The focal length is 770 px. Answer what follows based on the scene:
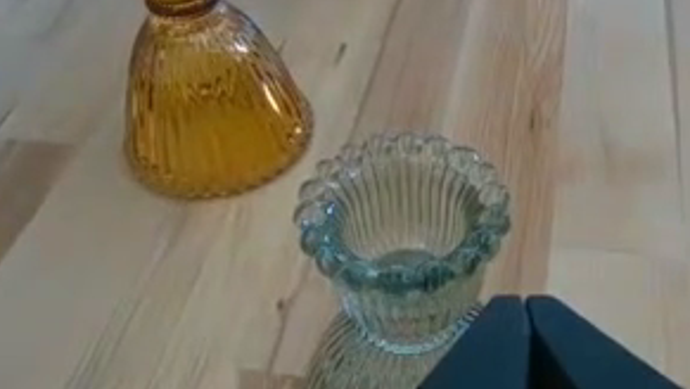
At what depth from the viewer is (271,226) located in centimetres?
27.1

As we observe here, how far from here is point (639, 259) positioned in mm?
242

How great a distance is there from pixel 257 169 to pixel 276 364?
7.9 centimetres

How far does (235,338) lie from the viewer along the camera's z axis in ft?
0.79

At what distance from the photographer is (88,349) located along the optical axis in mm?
243

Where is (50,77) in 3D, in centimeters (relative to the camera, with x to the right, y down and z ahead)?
(-12.3, -5.0, 34.9)

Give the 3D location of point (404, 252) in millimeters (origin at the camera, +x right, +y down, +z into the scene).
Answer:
(12, 12, 156)

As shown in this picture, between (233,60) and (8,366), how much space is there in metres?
0.12

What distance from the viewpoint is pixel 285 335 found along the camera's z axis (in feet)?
0.78

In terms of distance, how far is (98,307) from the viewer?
10.03 inches

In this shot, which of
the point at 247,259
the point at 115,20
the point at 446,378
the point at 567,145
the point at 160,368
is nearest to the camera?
the point at 446,378

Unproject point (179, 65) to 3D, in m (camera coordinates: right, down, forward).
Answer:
(-0.055, -0.044, 0.272)

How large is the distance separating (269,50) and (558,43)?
0.13 metres

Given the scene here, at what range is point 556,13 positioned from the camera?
351mm

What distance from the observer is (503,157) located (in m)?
0.28

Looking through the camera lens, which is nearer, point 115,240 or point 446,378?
point 446,378

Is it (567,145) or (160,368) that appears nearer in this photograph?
(160,368)

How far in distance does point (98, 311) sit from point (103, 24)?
0.17 metres

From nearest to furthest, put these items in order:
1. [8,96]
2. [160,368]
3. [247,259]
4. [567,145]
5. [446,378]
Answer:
1. [446,378]
2. [160,368]
3. [247,259]
4. [567,145]
5. [8,96]

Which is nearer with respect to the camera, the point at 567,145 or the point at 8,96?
the point at 567,145

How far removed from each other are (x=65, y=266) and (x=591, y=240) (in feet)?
0.57

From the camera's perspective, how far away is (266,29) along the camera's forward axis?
0.36m

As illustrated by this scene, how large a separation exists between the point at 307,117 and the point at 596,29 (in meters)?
0.14
